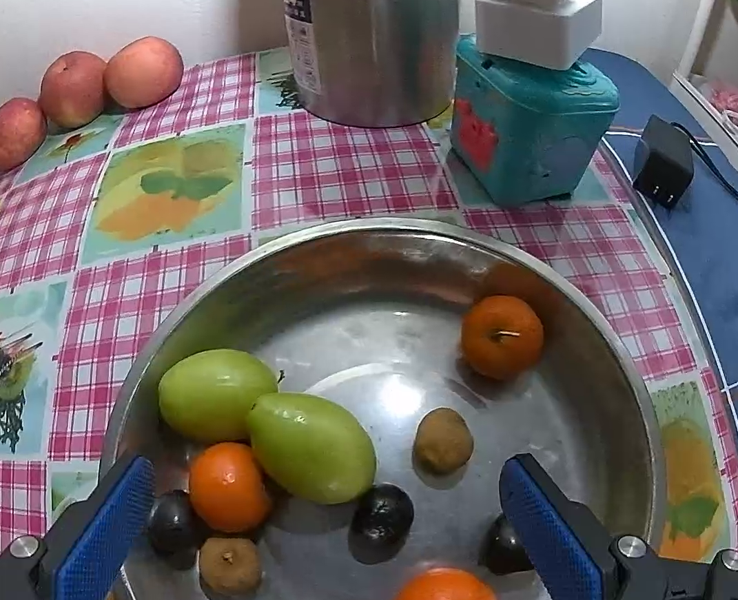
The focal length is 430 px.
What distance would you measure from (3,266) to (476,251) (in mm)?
325

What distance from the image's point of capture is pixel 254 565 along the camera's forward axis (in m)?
0.13

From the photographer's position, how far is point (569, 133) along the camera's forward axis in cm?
19.6

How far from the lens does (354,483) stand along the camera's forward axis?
14.1 centimetres

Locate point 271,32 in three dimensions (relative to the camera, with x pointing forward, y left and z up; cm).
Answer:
(35.1, 8.8, 26.9)

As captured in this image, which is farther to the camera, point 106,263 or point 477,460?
point 106,263

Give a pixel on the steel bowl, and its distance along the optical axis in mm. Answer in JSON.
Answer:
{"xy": [588, 306], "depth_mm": 172}

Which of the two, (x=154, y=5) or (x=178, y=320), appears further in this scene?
(x=154, y=5)

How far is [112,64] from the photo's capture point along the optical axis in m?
0.28

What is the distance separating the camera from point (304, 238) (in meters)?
0.19

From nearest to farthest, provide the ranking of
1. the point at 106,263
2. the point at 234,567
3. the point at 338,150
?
the point at 234,567 → the point at 106,263 → the point at 338,150

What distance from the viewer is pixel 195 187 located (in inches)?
10.06

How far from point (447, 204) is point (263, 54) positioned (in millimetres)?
258

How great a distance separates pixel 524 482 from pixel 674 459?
146mm

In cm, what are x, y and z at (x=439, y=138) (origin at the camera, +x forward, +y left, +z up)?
(28.1, -5.2, 11.4)

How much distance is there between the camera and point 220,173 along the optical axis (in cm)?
26.1

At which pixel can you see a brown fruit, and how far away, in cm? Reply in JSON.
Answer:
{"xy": [228, 564], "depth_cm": 12.9}

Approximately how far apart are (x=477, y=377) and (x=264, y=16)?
37.5cm

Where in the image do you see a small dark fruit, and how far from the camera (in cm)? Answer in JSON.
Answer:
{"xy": [382, 523], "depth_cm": 13.9}

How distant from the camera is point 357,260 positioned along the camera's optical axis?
7.85 inches
